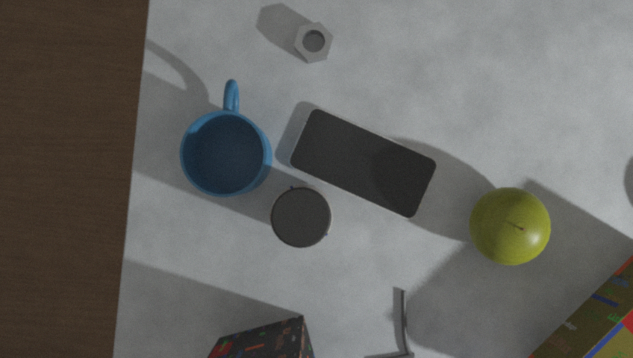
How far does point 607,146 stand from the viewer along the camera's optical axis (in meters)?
0.673

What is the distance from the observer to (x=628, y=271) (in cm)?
65.0

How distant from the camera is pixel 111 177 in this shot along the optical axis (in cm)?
154.3

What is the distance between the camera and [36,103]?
1543mm

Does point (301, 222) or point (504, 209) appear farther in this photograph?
point (504, 209)

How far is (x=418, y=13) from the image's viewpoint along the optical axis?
0.673m

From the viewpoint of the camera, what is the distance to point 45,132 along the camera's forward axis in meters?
1.543

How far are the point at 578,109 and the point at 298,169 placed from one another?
0.321 meters

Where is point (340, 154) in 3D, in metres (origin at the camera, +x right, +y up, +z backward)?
(0.026, 0.027, -0.665)

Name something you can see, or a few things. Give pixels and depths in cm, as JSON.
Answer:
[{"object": "phone", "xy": [363, 163], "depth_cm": 66.5}, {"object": "mug", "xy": [225, 150], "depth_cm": 66.9}]

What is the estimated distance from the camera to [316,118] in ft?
2.182

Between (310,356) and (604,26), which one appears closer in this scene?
(310,356)

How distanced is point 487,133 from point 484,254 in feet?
0.455

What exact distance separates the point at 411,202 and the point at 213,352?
26.4cm

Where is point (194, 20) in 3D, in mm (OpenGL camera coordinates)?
(-137, 178, -673)

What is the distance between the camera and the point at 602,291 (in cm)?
66.0

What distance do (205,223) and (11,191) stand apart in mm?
1092

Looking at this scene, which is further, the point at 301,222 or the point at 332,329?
the point at 332,329
